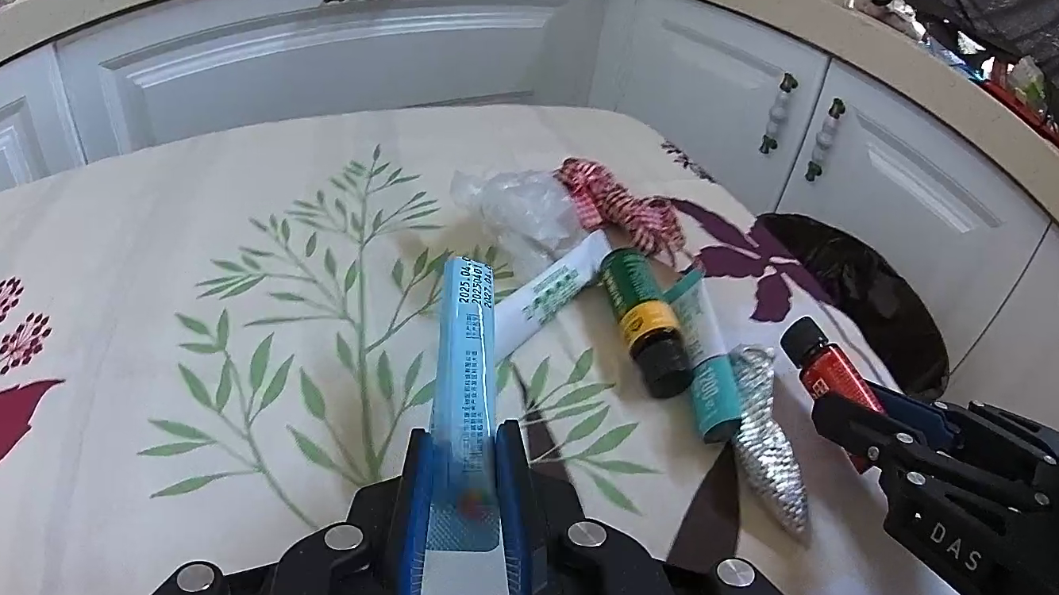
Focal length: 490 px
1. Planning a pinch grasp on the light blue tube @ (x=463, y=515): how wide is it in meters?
0.016 m
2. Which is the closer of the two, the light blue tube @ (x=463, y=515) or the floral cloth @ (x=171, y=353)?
the light blue tube
